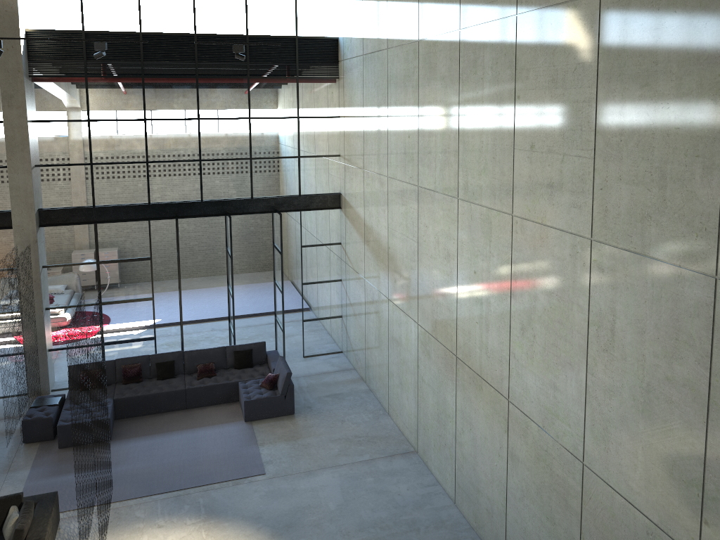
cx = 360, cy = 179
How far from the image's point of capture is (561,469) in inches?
257

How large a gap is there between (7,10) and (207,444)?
28.4 feet

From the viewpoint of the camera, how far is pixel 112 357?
43.2ft

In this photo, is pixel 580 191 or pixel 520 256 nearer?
pixel 580 191

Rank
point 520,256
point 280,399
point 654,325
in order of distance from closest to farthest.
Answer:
1. point 654,325
2. point 520,256
3. point 280,399

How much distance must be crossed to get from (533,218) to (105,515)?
6982 mm

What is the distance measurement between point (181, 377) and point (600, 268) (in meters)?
9.38

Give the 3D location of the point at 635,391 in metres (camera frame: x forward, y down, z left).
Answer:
(5.41, 1.86, -2.42)

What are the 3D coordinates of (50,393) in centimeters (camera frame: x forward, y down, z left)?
(1273, 440, 639)

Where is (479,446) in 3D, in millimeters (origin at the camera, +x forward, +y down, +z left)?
(8255, 3563, -1604)

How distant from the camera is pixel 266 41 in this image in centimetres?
1340

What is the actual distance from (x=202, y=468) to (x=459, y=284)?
17.4ft

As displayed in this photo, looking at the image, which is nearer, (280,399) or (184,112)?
(280,399)

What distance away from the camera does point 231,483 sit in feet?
31.7

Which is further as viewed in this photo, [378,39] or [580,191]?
[378,39]

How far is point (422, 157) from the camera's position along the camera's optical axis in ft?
31.7

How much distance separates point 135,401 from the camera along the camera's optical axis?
11.7 m

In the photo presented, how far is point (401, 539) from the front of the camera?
27.5 feet

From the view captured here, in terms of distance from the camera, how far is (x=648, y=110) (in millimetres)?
5125

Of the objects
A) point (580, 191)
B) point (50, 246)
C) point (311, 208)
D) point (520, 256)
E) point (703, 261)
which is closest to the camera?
point (703, 261)

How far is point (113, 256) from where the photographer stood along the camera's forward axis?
12.9 m

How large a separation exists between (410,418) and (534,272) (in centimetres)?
500

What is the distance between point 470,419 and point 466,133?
392cm
